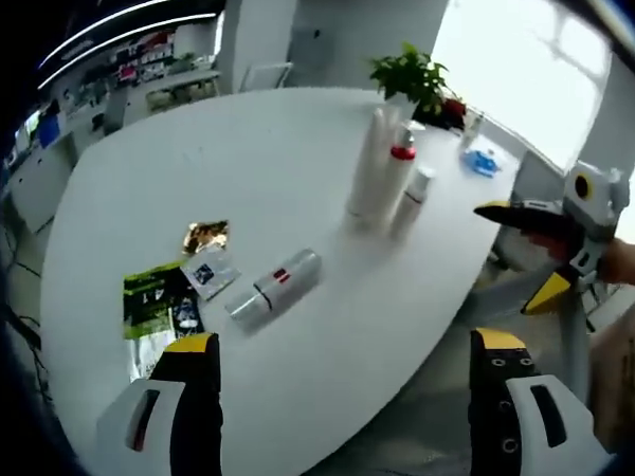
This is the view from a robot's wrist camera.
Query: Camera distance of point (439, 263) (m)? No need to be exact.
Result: Around 0.31 m.
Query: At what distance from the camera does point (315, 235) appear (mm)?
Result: Point (315, 235) sits about 318 mm away.
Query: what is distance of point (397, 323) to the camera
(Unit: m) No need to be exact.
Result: Maybe 0.24 m.
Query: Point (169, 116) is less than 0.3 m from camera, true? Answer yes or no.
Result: No.
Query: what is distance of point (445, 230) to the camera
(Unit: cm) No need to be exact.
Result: It's roughly 37 cm from the lens.
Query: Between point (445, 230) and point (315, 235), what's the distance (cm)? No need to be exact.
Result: About 24 cm, straight-line.
